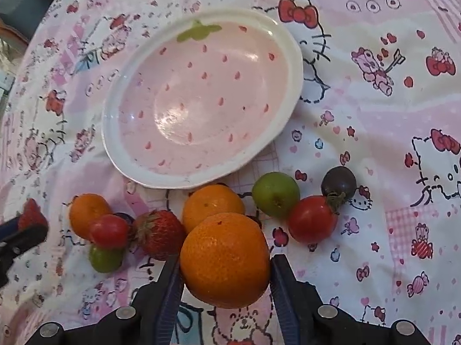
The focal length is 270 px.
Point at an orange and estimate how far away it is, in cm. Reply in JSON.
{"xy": [223, 259], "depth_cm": 10.1}
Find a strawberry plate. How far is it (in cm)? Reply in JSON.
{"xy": [291, 49], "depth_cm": 19.4}
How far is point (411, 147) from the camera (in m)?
0.143
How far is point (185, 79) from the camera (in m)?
0.254
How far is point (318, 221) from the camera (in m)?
0.150
